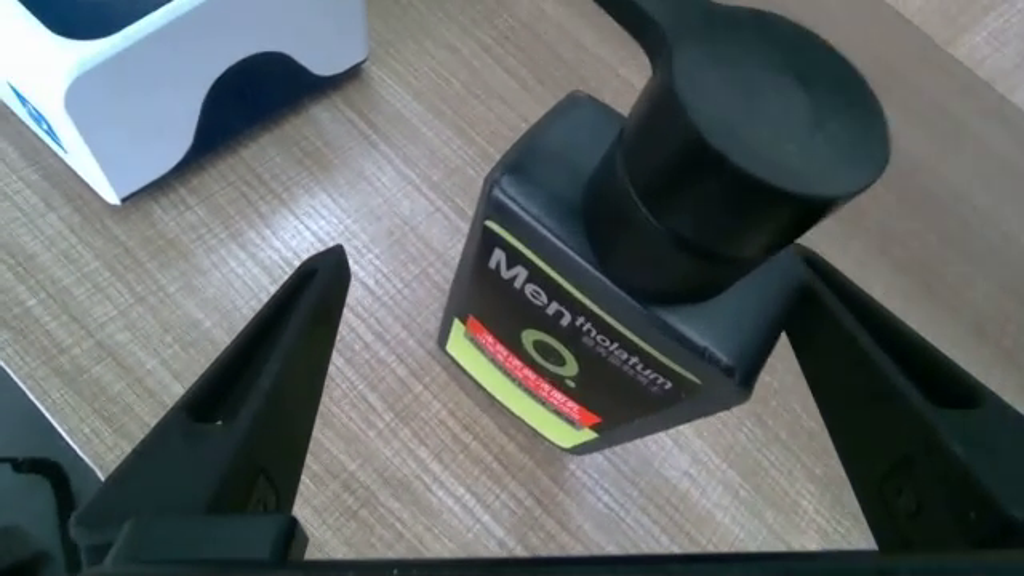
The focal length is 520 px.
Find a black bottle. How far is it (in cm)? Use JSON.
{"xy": [560, 344], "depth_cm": 12.1}
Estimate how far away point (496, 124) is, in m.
0.228
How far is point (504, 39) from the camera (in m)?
0.247
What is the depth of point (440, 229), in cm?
20.3
